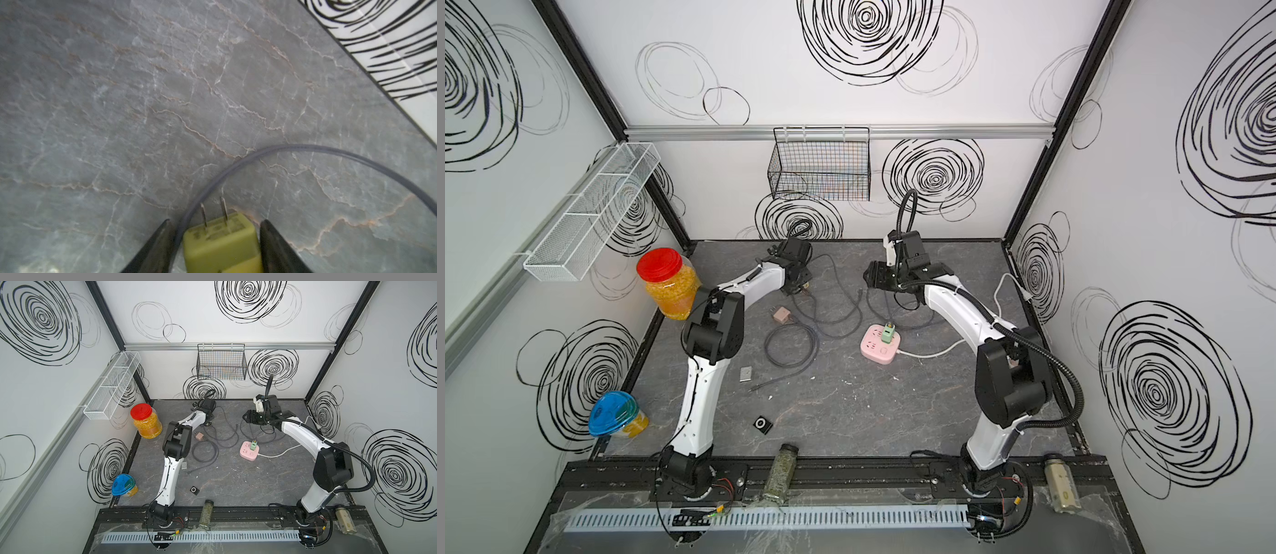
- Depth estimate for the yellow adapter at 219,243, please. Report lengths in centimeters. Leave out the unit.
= 7.8
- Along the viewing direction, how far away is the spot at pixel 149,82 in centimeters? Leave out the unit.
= 10.4
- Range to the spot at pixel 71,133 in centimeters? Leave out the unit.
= 9.0
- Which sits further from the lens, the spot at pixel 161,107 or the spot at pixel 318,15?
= spot at pixel 318,15
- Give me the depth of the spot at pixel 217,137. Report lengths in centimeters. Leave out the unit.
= 11.2
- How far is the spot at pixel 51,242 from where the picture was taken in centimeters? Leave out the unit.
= 8.3
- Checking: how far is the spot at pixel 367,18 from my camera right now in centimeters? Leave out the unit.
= 15.7
